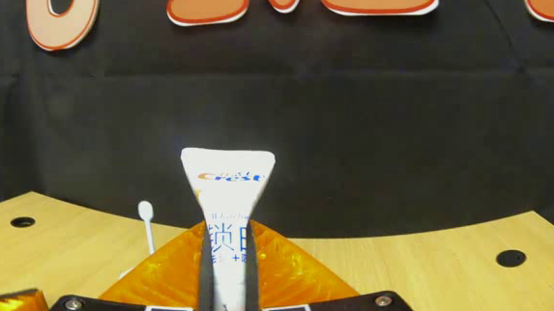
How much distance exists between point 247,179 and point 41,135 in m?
0.593

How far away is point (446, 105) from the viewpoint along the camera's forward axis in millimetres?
347

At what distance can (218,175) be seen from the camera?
0.534 feet

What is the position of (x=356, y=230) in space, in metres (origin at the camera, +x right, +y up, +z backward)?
(0.122, -0.133, -0.451)

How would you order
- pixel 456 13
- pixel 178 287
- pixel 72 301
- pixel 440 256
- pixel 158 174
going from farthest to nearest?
pixel 158 174
pixel 440 256
pixel 456 13
pixel 178 287
pixel 72 301

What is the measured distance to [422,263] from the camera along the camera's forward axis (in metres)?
0.383

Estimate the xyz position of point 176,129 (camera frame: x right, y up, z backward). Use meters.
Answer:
(-0.146, 0.040, -0.434)

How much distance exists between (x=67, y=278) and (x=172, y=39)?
0.418 metres

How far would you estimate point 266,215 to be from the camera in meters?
0.465

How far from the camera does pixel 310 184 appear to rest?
1.407 ft

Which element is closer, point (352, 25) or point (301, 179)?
point (352, 25)

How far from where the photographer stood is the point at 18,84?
49.0cm

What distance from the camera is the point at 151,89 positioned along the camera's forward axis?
16.27 inches

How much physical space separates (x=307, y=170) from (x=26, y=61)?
599mm

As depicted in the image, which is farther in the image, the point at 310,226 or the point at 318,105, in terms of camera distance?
the point at 310,226

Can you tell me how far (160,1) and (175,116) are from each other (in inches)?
7.46

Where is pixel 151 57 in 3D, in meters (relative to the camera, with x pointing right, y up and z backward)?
(-0.177, 0.154, -0.392)

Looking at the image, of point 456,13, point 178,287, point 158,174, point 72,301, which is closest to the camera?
point 72,301

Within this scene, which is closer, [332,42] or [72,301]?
[72,301]

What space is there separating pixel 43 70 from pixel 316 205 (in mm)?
561

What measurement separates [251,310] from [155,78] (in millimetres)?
403

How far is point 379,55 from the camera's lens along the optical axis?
336 millimetres

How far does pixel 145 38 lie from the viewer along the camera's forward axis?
0.381 m
